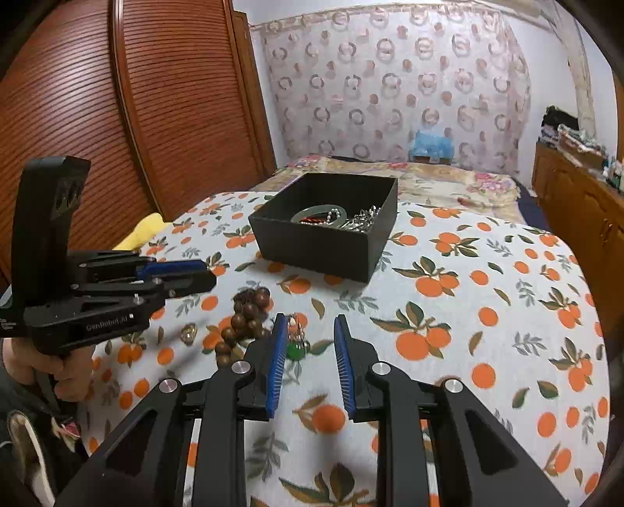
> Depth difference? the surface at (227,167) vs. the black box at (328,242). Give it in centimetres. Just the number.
91.8
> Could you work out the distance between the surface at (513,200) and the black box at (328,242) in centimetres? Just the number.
119.1
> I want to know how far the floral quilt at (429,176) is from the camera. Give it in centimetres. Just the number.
111.1
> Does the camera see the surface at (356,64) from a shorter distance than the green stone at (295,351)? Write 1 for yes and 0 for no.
0
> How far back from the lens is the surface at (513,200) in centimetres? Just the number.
83.0
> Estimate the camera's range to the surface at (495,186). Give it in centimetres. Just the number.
94.0
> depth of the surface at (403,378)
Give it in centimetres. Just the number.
7.1
